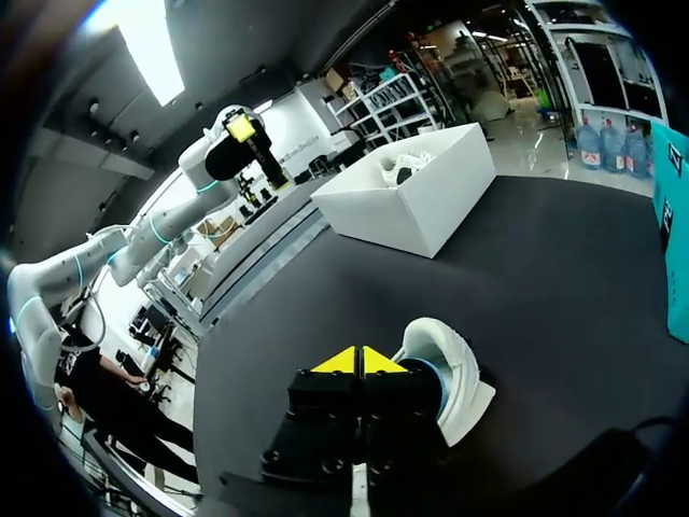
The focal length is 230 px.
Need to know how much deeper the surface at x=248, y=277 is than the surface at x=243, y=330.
43.7 cm
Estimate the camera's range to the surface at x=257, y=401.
33.2 cm
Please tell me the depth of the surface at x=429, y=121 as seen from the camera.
289.6 cm
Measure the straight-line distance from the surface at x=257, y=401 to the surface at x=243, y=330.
28.2 cm
